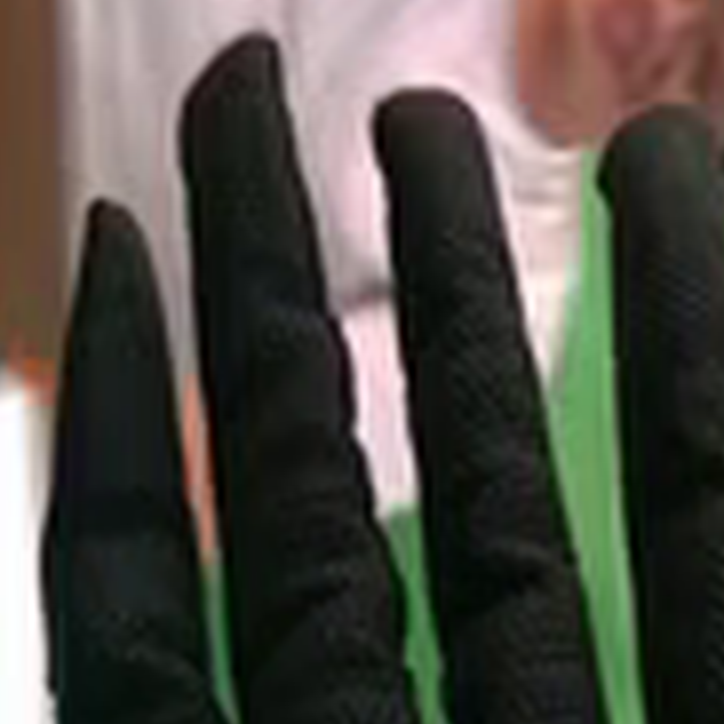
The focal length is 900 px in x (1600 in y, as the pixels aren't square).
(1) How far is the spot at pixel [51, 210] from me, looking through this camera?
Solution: 18.4 inches.
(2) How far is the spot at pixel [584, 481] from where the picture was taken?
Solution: 53.2 inches.
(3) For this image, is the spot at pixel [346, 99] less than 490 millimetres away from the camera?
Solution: No.
